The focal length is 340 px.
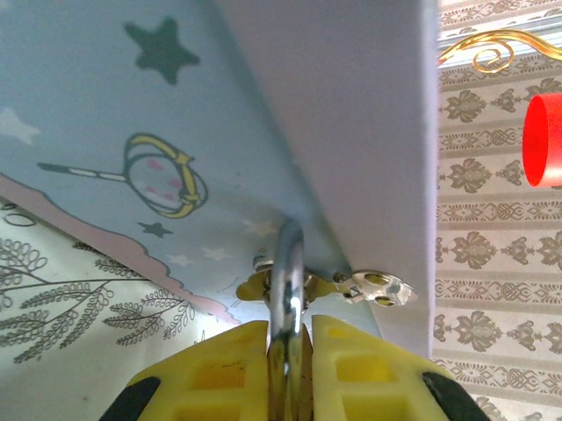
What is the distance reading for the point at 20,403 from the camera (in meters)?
0.071

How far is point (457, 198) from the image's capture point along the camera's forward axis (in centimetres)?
64.6

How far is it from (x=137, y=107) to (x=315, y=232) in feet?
0.133

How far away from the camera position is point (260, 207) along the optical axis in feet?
0.223

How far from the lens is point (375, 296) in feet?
0.291

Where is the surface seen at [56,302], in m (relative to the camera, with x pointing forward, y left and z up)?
(0.078, 0.053, -0.021)

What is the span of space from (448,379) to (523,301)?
2.137 ft

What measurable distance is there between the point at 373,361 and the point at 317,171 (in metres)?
0.043

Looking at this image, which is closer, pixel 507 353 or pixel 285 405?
pixel 285 405

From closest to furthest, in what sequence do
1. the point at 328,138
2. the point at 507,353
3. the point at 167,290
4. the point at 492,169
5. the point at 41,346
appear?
the point at 328,138, the point at 41,346, the point at 167,290, the point at 507,353, the point at 492,169

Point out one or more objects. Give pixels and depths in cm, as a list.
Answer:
- small silvery hasp (378, 288): 8.5 cm

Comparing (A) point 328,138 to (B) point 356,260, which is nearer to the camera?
(A) point 328,138

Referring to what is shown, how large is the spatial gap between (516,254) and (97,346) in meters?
0.681

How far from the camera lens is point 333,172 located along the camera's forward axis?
5.6 cm

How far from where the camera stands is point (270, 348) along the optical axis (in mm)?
70

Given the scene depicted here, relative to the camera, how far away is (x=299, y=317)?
0.070 meters

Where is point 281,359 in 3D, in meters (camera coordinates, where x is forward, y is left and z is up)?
(0.069, 0.001, -0.030)

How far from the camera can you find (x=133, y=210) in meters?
0.072
